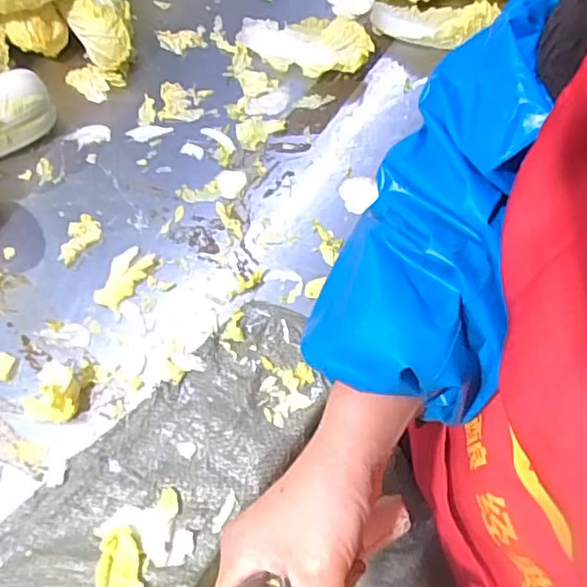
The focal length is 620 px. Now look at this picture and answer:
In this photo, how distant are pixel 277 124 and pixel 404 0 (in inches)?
8.10

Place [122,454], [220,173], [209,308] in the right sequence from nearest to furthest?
[122,454]
[209,308]
[220,173]

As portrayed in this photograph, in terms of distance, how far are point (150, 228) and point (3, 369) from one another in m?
0.172

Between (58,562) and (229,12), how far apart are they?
1.803ft

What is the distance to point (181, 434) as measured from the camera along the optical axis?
0.492 metres

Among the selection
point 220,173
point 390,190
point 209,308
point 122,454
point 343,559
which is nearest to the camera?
point 343,559

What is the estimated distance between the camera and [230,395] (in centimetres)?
50.3

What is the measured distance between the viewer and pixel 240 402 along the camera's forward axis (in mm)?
498

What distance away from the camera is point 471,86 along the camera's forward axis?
0.315 m

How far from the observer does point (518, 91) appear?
0.281 m

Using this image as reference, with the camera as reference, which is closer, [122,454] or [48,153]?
[122,454]

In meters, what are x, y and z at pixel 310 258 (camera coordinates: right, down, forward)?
(0.016, -0.032, 0.554)

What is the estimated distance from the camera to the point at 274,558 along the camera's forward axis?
12.51 inches

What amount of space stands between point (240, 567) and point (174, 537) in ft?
0.508

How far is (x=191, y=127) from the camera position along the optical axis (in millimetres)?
620

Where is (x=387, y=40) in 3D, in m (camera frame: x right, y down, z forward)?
(0.101, -0.270, 0.648)

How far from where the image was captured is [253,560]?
320 mm

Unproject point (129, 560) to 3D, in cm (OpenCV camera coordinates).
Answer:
(-11.5, 18.7, 44.6)

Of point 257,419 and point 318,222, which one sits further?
point 318,222

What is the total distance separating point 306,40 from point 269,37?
3.9 cm

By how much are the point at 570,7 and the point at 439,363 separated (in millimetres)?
184

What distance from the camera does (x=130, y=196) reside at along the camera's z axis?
1.936 ft

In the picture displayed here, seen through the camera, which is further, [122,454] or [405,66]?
[405,66]
